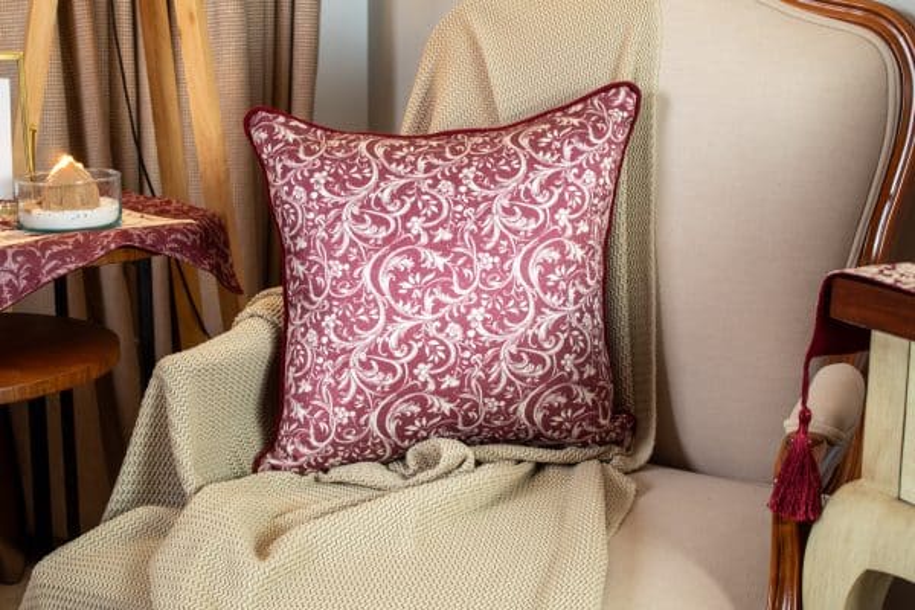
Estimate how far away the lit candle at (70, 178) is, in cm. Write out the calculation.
Edges: (41, 192), (99, 192)
Physical size ≈ 6.6 cm
Size in the image = 99 − 41 = 58 px
Focal length ≈ 1970 px
Depth = focal length × physical size ÷ size in the image = 1970 × 6.6 ÷ 58 = 224.2 cm
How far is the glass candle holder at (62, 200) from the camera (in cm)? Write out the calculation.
Edges: (17, 205), (122, 196)
Physical size ≈ 12.0 cm
Size in the image = √((122 − 17)² + (205 − 196)²) = 105 px
Depth = focal length × physical size ÷ size in the image = 1970 × 12.0 ÷ 105 = 225.1 cm
